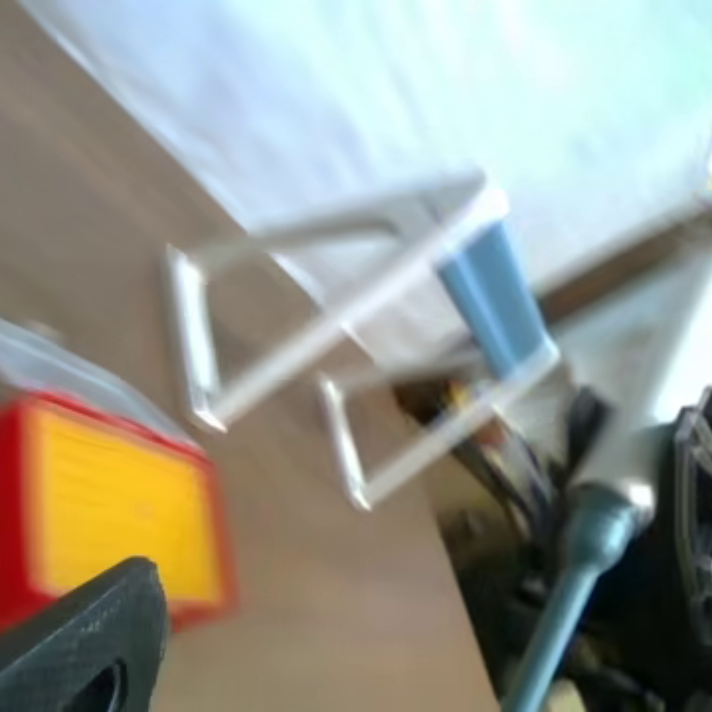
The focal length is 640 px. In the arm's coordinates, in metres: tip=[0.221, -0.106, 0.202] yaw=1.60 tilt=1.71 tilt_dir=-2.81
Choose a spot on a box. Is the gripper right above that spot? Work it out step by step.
Box: pixel (72, 525)
Spot straight below the gripper: left of the image
Error right in the image ≈ -0.018 m (as if seen from straight overhead; perspective puts the point's pixel right of the landing spot)
Error up in the image ≈ 0.133 m
Image right, in the arm's axes = (cos(yaw), sin(yaw)) = (cos(1.60), sin(1.60)) = (-0.029, 1.000)
Image up, in the arm's axes = (-sin(yaw), cos(yaw)) = (-1.000, -0.029)
Move = error right × image right + error up × image up = -0.018 × (-0.029, 1.000) + 0.133 × (-1.000, -0.029) = (-0.132, -0.022) m
New position = tip + move = (0.221, -0.106) + (-0.132, -0.022) = (0.089, -0.128) m
Distance to move = √((-0.132)² + (-0.022)²) = 0.134 m
Lined up (within 0.02 m)? 0.134 ≥ 0.02, so no
